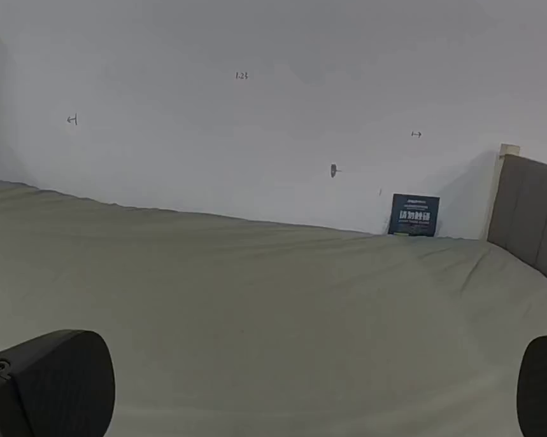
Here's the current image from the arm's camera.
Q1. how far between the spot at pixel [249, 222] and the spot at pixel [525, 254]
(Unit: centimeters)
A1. The segment joining the spot at pixel [249, 222] and the spot at pixel [525, 254] has a length of 92.2 cm.

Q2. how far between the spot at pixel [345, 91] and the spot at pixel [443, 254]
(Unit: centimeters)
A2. The segment joining the spot at pixel [345, 91] and the spot at pixel [443, 254] has a length of 58.1 cm.

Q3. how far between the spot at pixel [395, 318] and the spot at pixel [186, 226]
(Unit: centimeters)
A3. The segment joining the spot at pixel [395, 318] and the spot at pixel [186, 226] has a length of 64.8 cm.

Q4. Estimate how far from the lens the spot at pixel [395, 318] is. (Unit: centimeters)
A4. The picture puts the spot at pixel [395, 318] at a depth of 66.7 cm.

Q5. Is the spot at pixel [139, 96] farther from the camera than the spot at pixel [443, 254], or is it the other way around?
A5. Between the spot at pixel [139, 96] and the spot at pixel [443, 254], the one lying at greater depth is the spot at pixel [139, 96].

